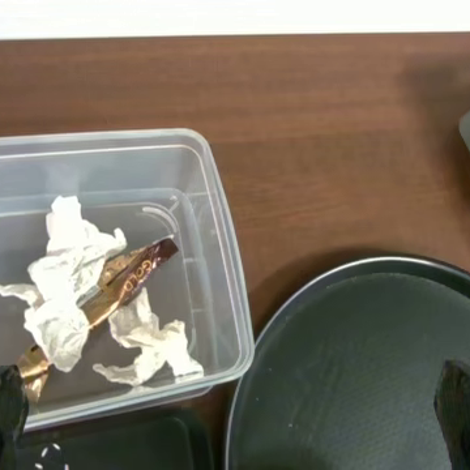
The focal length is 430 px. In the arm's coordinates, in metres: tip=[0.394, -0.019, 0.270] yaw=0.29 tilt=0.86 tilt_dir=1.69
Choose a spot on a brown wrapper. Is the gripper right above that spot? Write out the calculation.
Brown wrapper: pixel (123, 277)
Going straight down, the gripper lands at: (168, 402)
Gap right in the image: about -0.044 m
Gap up in the image: about 0.095 m
Image right, in the arm's axes = (cos(yaw), sin(yaw)) = (cos(0.29), sin(0.29)) = (0.958, 0.286)
Image up, in the arm's axes = (-sin(yaw), cos(yaw)) = (-0.286, 0.958)
Move = gap right * image right + gap up * image up = -0.044 * (0.958, 0.286) + 0.095 * (-0.286, 0.958) = (-0.069, 0.078) m
Target = tip + move = (0.394, -0.019) + (-0.069, 0.078) = (0.325, 0.059) m
Distance to move = sqrt((-0.069)^2 + 0.078^2) = 0.104 m
Lined up (within 0.02 m)? 0.104 >= 0.02, so no
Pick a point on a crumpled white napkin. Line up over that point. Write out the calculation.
Crumpled white napkin: pixel (71, 294)
Going straight down, the gripper lands at: (168, 402)
Gap right in the image: about -0.081 m
Gap up in the image: about 0.076 m
Image right, in the arm's axes = (cos(yaw), sin(yaw)) = (cos(0.29), sin(0.29)) = (0.958, 0.286)
Image up, in the arm's axes = (-sin(yaw), cos(yaw)) = (-0.286, 0.958)
Move = gap right * image right + gap up * image up = -0.081 * (0.958, 0.286) + 0.076 * (-0.286, 0.958) = (-0.099, 0.050) m
Target = tip + move = (0.394, -0.019) + (-0.099, 0.050) = (0.295, 0.031) m
Distance to move = sqrt((-0.099)^2 + 0.050^2) = 0.111 m
Lined up before the move (within 0.02 m)? 0.111 >= 0.02, so no
